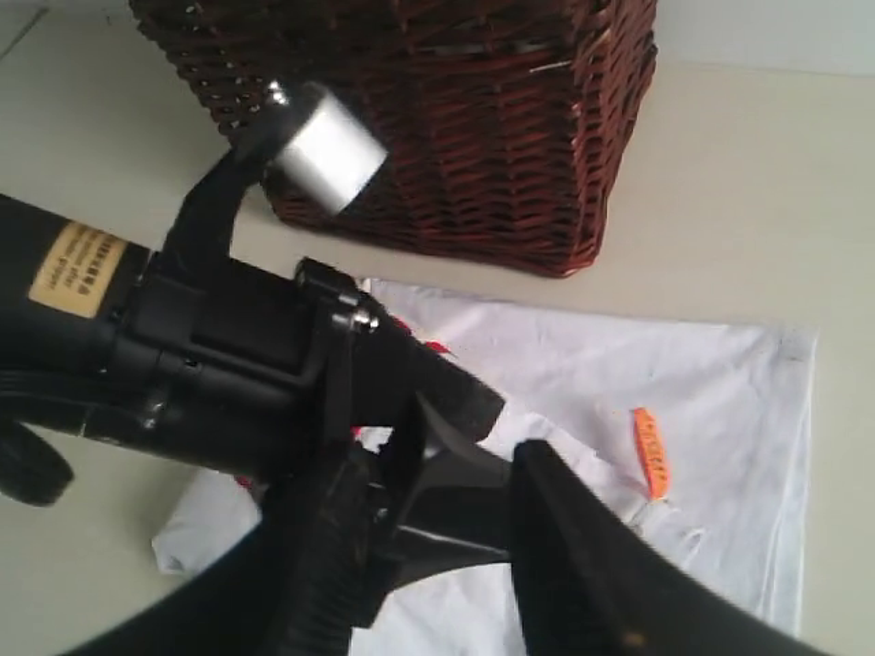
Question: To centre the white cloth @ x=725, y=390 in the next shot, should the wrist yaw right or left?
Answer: Right.

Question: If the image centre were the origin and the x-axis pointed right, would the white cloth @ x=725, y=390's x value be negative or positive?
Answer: Positive.

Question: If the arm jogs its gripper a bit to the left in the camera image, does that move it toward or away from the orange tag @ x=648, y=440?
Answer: Away from.

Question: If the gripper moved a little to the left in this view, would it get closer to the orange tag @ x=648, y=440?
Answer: No.

